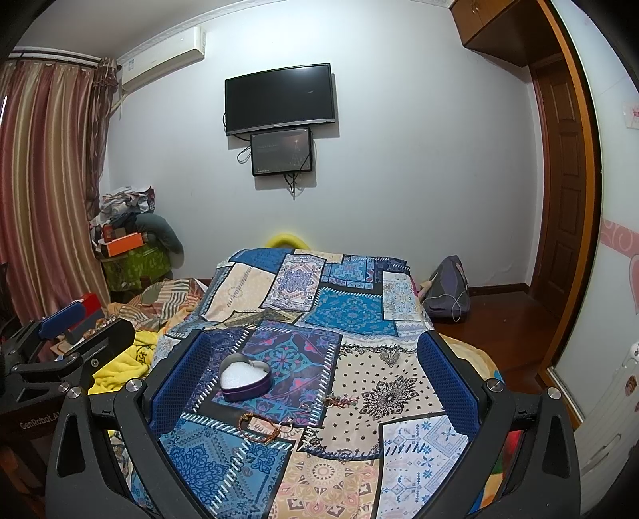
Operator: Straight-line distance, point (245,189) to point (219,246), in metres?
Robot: roughly 0.49 metres
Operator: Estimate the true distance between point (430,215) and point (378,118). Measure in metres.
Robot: The distance is about 0.75 metres.
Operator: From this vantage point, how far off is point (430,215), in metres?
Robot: Point (430,215) sits about 1.55 metres away.
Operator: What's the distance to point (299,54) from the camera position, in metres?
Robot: It's roughly 1.25 metres from the lens.
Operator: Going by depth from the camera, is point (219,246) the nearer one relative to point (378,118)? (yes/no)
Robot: No.
